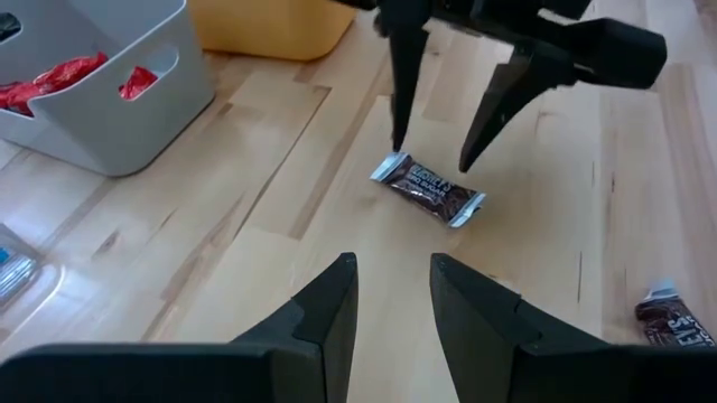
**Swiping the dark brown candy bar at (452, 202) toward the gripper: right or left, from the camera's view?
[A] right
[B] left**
B

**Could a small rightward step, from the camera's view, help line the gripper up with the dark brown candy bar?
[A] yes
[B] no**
A

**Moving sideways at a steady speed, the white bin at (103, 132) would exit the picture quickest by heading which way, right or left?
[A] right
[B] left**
B

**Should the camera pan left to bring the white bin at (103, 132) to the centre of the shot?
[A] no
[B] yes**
B

